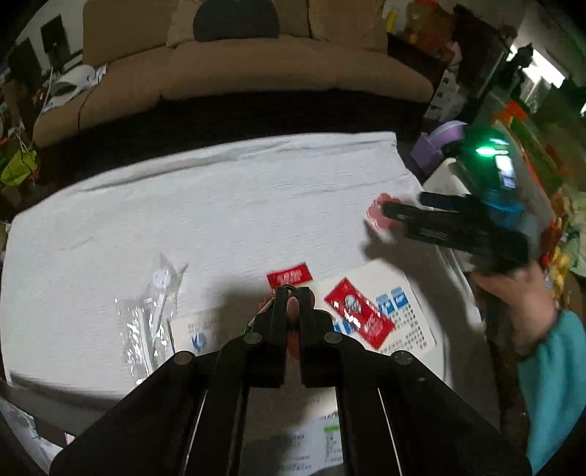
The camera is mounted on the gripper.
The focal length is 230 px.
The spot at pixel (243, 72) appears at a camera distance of 58.1 cm.
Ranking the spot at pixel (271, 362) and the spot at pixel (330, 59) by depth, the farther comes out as the spot at pixel (330, 59).
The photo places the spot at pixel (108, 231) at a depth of 22.9 cm.
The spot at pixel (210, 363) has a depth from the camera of 6.6 cm.
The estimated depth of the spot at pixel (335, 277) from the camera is 22.5 cm.
